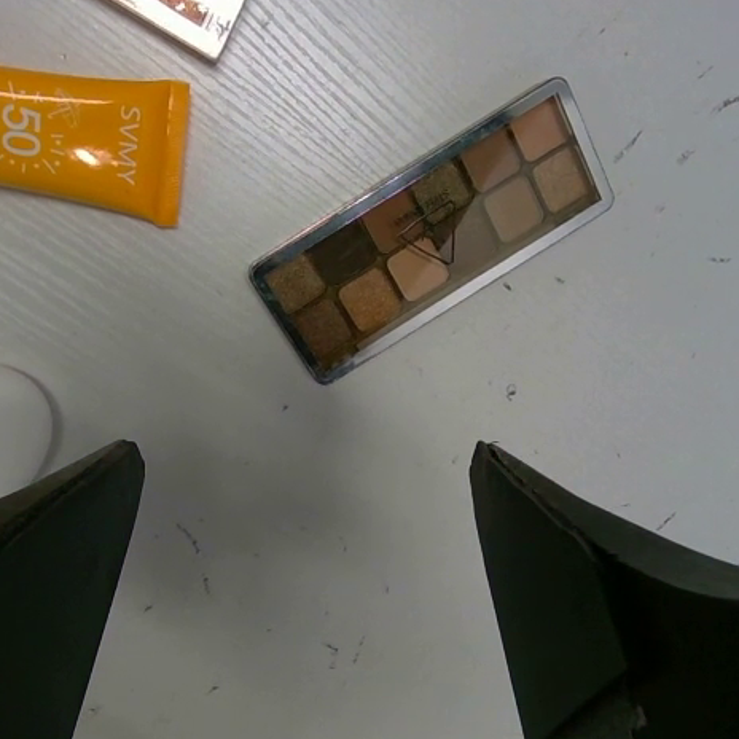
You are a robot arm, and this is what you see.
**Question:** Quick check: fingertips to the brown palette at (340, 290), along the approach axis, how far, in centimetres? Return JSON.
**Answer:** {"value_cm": 9.0}

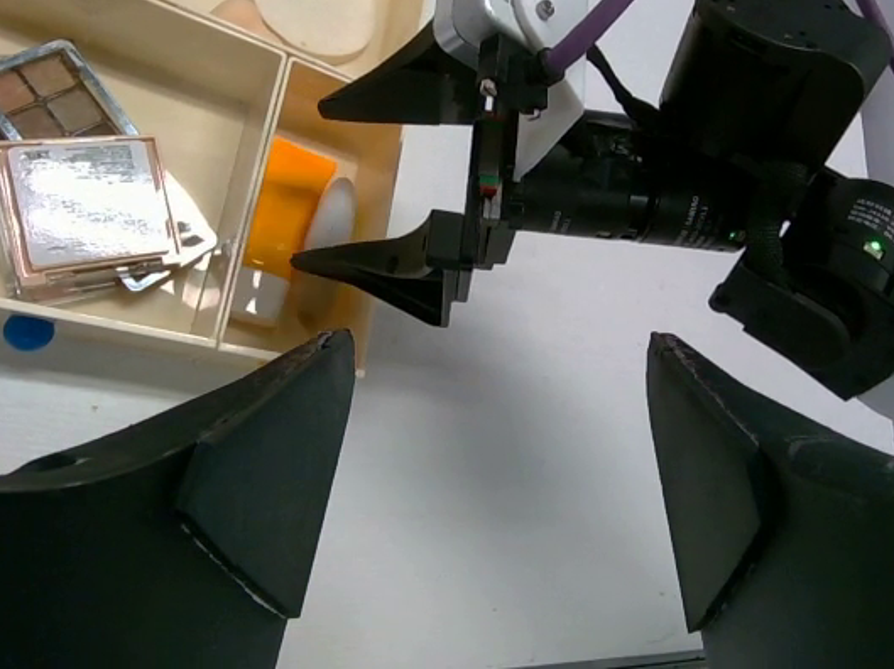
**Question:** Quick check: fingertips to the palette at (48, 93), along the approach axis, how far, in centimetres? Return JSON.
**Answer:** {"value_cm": 19.9}

